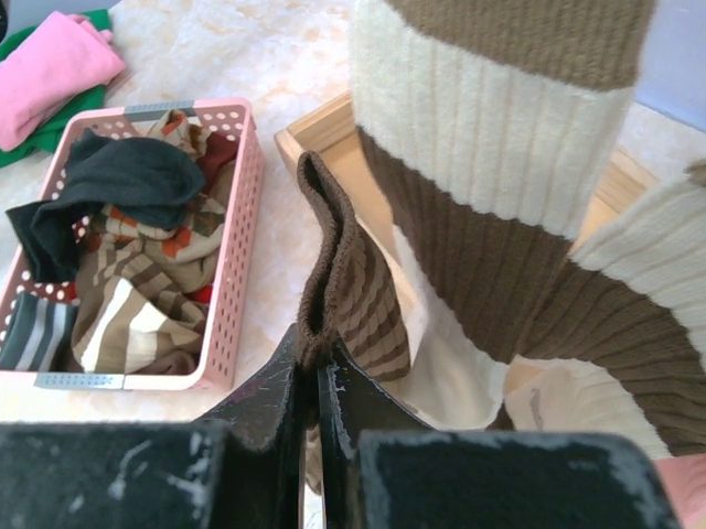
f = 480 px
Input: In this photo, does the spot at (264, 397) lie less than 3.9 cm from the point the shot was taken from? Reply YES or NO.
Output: NO
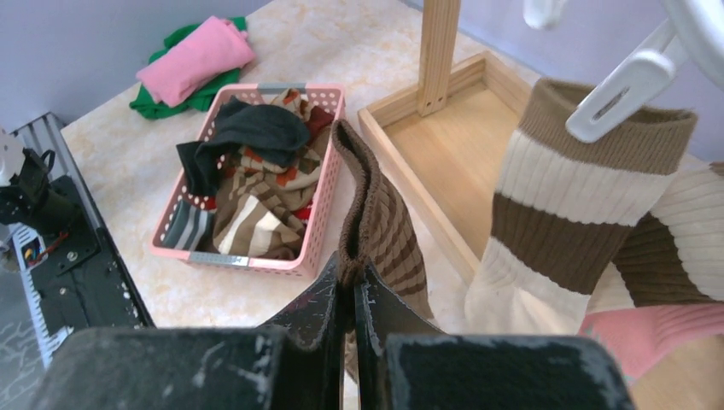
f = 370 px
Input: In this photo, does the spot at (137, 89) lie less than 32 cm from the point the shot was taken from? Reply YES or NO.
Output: NO
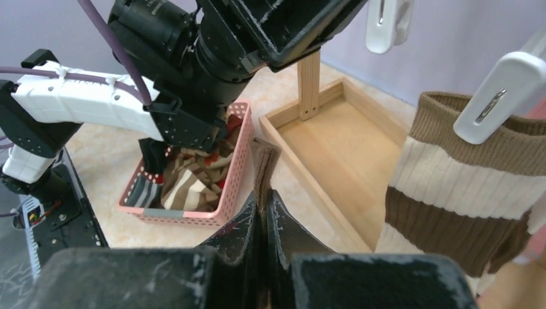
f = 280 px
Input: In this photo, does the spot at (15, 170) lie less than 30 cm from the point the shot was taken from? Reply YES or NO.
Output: NO
